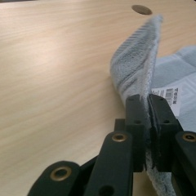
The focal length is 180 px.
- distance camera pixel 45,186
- 5.6 cm
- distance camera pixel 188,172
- 5.6 cm
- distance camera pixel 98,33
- 30.3 cm
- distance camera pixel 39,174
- 15.5 cm
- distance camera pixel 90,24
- 31.9 cm
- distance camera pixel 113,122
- 19.2 cm
